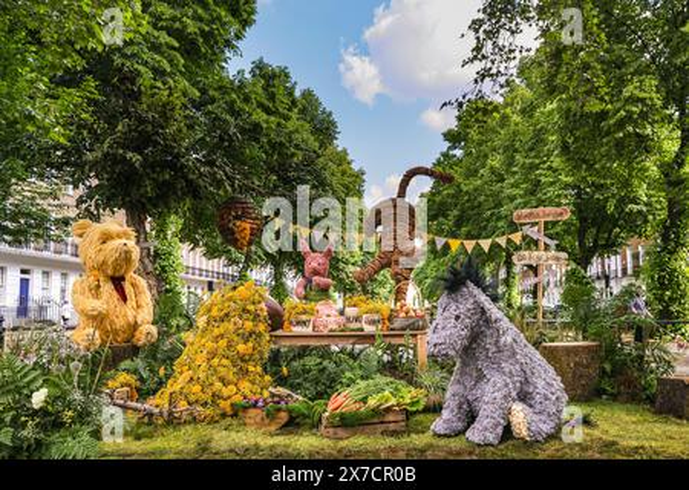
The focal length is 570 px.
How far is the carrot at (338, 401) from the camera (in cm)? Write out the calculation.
Opposite edges: (327, 411), (346, 392)
Actual span ≈ 23.6 cm
Span in the image = √((346 − 327)² + (411 − 392)²) = 27 px
Depth = focal length × actual span / span in the image = 570 × 23.6 / 27 = 498.2 cm
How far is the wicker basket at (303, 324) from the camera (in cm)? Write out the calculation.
Opposite edges: (290, 323), (313, 323)
Actual span ≈ 26.4 cm
Span in the image = 313 − 290 = 23 px
Depth = focal length × actual span / span in the image = 570 × 26.4 / 23 = 654.3 cm
